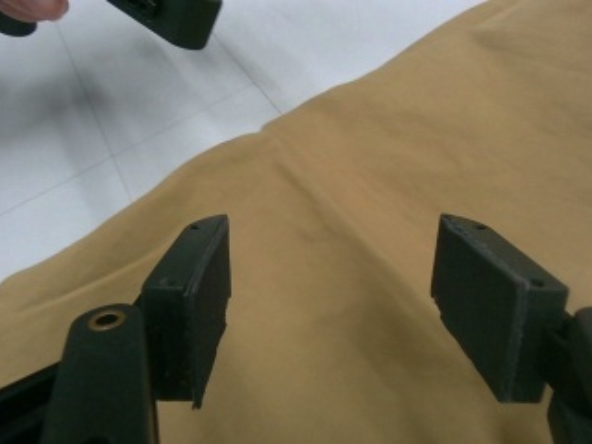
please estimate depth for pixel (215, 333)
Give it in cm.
8.4
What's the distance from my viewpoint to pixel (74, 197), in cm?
21.5
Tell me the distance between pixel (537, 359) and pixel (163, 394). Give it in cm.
6.6
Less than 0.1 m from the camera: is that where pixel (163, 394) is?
yes
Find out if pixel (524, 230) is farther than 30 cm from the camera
no
